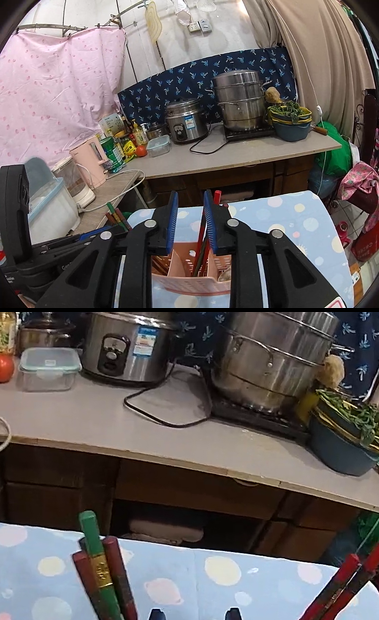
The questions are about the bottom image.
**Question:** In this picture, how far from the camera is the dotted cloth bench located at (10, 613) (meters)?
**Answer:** About 0.295 m.

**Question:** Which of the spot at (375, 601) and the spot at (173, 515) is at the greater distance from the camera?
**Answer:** The spot at (173, 515).

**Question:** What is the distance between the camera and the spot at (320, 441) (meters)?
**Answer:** About 0.784 m.

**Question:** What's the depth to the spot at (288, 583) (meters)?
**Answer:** About 0.440 m.

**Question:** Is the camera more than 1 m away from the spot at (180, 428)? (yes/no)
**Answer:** No.

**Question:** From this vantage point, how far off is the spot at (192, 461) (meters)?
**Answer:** About 0.600 m.

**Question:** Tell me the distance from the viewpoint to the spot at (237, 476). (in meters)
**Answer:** About 0.622 m.

